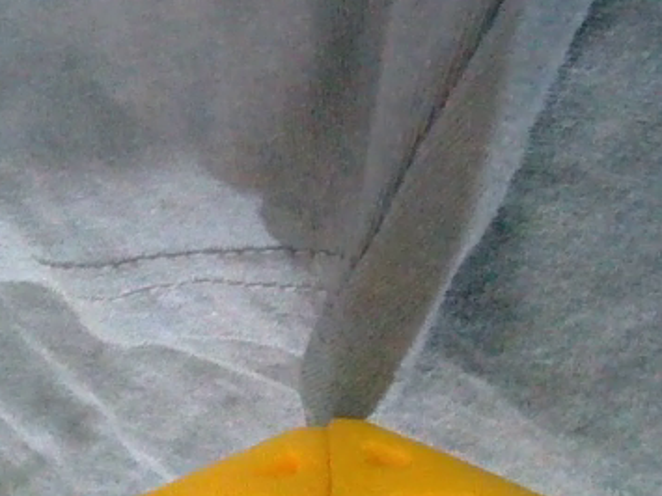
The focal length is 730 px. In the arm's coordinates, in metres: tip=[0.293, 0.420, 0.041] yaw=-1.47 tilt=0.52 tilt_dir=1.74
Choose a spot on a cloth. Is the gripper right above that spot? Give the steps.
Cloth: pixel (200, 96)
Where the gripper would land: (361, 415)
Offset right in the image ≈ -0.028 m
Offset up in the image ≈ 0.040 m
Image right, in the arm's axes = (cos(yaw), sin(yaw)) = (cos(-1.47), sin(-1.47)) = (0.101, -0.995)
Image up, in the arm's axes = (-sin(yaw), cos(yaw)) = (0.995, 0.101)
Move = offset right × image right + offset up × image up = -0.028 × (0.101, -0.995) + 0.040 × (0.995, 0.101) = (0.037, 0.032) m
New position = tip + move = (0.293, 0.420) + (0.037, 0.032) = (0.330, 0.452) m
Length of the move = √(0.037² + 0.032²) = 0.049 m
Lined up (within 0.02 m)? 0.049 ≥ 0.02, so no
